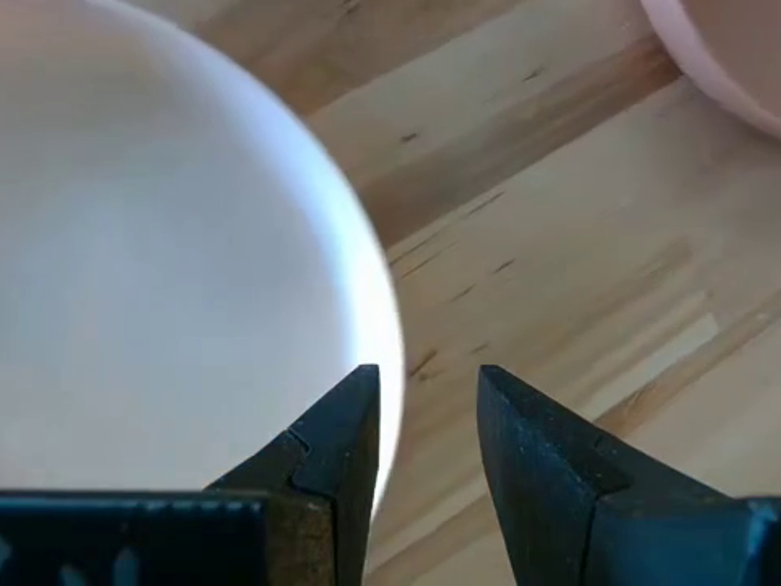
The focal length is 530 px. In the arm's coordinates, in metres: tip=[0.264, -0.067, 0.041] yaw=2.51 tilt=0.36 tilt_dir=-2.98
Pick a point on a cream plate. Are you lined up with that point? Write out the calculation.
Cream plate: pixel (77, 279)
Going straight down, the gripper lands at: (395, 357)
Gap right in the image ≈ -0.081 m
Gap up in the image ≈ 0.021 m
Image right, in the arm's axes = (cos(yaw), sin(yaw)) = (cos(2.51), sin(2.51)) = (-0.807, 0.590)
Image up, in the arm's axes = (-sin(yaw), cos(yaw)) = (-0.590, -0.807)
Move = gap right × image right + gap up × image up = -0.081 × (-0.807, 0.590) + 0.021 × (-0.590, -0.807) = (0.053, -0.065) m
Target = tip + move = (0.264, -0.067) + (0.053, -0.065) = (0.317, -0.132) m
Length of the move = √(0.053² + (-0.065)²) = 0.084 m
Lined up (within 0.02 m)? 0.084 ≥ 0.02, so no
